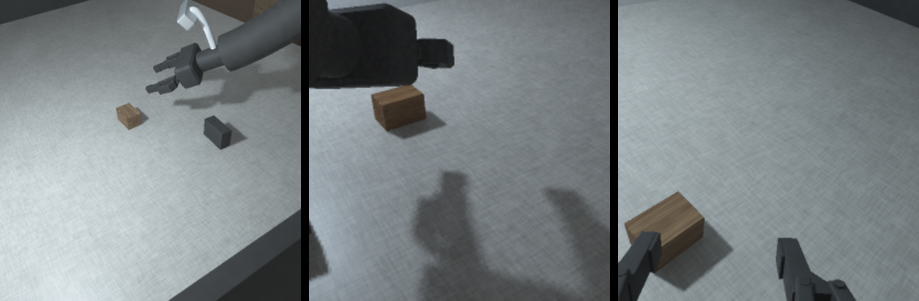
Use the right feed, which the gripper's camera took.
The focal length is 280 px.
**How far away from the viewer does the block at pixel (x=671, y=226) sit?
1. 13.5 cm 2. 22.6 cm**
2

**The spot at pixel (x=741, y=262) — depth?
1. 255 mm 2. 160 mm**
1

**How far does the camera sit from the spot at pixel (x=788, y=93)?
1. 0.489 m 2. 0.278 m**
1

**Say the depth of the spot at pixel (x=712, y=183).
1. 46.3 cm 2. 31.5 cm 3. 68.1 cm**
2

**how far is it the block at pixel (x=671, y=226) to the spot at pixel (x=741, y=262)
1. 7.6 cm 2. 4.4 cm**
1

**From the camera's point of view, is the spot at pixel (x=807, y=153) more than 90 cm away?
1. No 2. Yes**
1

